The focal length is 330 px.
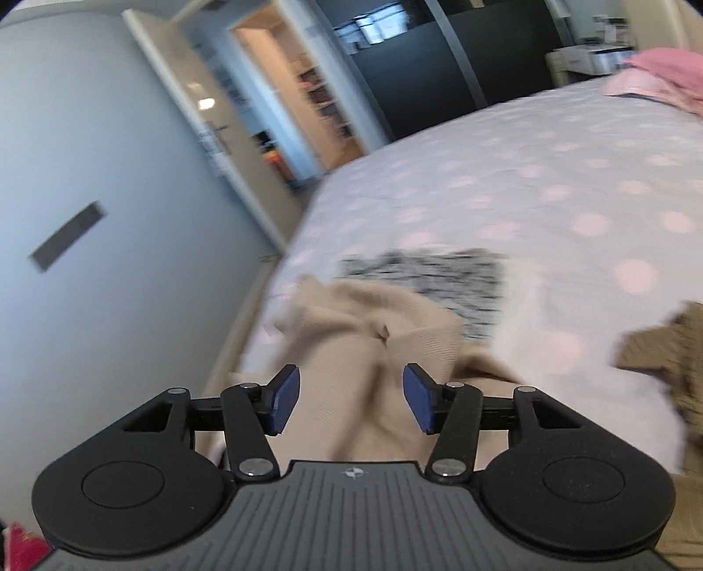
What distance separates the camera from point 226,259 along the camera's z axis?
156.6 cm

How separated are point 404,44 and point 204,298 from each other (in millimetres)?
1952

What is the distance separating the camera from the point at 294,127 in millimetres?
2747

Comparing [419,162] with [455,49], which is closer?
[419,162]

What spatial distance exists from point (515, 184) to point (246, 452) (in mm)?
764

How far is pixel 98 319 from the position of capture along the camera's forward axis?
2.937 feet

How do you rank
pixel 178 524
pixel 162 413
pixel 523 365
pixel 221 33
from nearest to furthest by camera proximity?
1. pixel 178 524
2. pixel 162 413
3. pixel 523 365
4. pixel 221 33

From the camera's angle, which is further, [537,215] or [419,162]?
[419,162]

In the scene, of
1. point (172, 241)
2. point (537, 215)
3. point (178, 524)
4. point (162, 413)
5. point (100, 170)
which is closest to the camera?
point (178, 524)

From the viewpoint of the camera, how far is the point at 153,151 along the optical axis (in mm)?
1234

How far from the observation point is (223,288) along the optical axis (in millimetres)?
1507

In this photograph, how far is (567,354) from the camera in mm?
323

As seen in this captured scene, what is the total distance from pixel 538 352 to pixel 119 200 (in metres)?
1.446

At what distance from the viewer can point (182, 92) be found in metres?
1.307

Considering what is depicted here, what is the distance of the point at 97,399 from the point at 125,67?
1.581 m

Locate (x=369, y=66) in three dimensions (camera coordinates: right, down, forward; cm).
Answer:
(9.7, -152.3, 178.6)

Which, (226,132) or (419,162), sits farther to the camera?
(226,132)

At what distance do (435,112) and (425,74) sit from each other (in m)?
0.278

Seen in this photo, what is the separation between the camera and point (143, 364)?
102.5 centimetres

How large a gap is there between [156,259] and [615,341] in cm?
145.5

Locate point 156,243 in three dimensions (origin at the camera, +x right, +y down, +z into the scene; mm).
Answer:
(-836, -228, 1196)

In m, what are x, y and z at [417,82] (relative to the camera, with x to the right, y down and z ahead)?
(0.410, -1.423, 1.818)

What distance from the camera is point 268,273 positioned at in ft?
6.023
